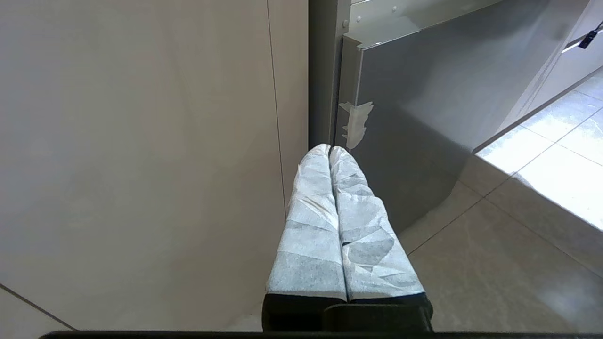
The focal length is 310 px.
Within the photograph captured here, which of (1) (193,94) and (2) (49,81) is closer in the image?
(2) (49,81)

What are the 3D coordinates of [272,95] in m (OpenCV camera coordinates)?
(-0.047, -0.125, 0.508)

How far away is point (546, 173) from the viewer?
1.403 meters

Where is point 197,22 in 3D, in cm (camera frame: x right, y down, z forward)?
(-12.2, -17.6, 36.6)

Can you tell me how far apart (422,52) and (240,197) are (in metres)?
0.430

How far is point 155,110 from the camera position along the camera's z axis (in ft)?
1.336

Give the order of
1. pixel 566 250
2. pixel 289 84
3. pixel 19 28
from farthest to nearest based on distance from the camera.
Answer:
pixel 566 250, pixel 289 84, pixel 19 28

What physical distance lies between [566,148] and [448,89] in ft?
4.271

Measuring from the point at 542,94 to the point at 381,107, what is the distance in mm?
1477

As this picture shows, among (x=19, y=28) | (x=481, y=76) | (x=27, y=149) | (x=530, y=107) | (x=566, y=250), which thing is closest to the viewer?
(x=19, y=28)

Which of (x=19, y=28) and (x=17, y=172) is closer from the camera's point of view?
(x=19, y=28)

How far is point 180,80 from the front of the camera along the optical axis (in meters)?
0.402

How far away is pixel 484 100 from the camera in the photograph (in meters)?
0.861

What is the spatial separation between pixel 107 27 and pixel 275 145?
12.76 inches

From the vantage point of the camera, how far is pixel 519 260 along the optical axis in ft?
3.647

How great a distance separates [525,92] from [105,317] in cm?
169.7

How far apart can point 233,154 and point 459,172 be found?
36.99 inches

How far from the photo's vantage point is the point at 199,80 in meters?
0.416

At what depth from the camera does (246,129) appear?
52.1 centimetres

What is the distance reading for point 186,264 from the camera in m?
0.654

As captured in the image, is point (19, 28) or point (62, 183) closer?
point (19, 28)

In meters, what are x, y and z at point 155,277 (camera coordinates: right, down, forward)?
(-0.291, 0.213, 0.618)

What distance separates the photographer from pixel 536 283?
1.049 m
